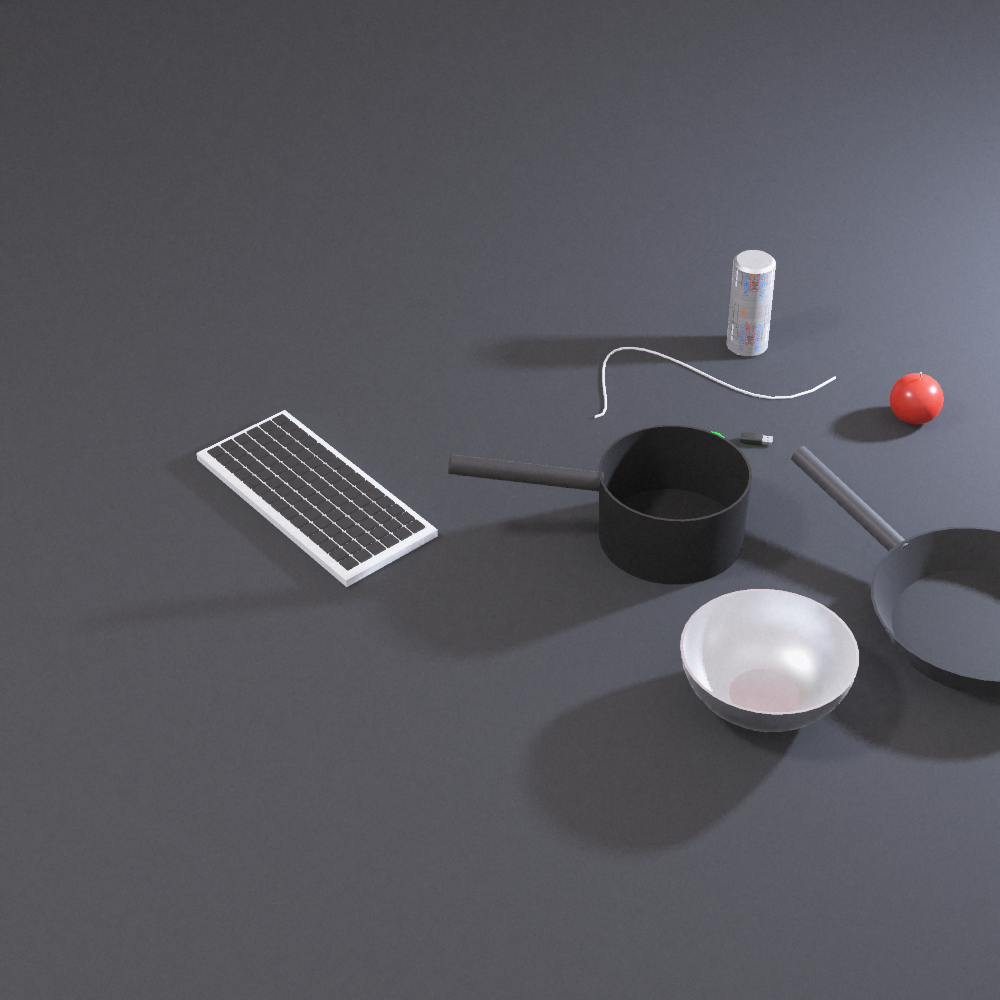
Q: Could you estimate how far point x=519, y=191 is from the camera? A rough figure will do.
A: 2.7 m
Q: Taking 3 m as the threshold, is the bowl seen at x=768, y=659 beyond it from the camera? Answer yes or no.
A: No
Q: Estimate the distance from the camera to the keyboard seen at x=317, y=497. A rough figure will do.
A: 2.1 m
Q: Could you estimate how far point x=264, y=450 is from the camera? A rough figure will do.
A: 2.2 m
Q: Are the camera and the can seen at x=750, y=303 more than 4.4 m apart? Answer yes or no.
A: No
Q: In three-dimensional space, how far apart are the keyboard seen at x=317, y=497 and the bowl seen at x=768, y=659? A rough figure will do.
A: 0.6 m
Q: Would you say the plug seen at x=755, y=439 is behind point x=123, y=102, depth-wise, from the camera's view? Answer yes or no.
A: No
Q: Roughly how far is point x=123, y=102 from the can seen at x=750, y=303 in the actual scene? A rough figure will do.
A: 1.2 m
